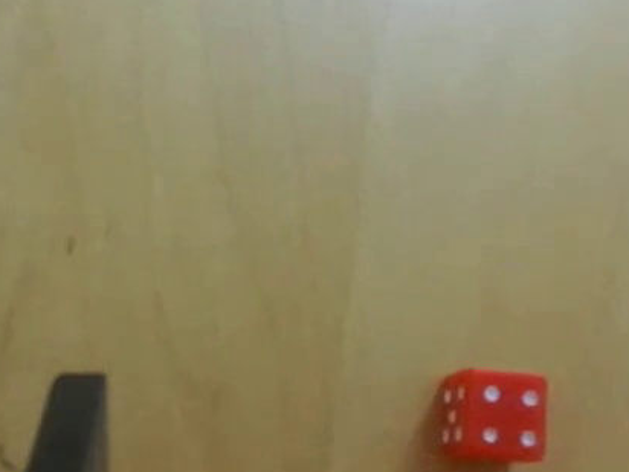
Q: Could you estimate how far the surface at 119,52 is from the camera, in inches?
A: 8.7 inches
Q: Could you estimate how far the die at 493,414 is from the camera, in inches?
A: 8.0 inches
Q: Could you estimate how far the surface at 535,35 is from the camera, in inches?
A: 9.4 inches
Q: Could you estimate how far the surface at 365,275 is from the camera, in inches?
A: 8.6 inches
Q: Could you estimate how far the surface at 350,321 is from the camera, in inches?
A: 8.5 inches
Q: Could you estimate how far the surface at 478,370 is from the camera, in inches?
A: 8.1 inches
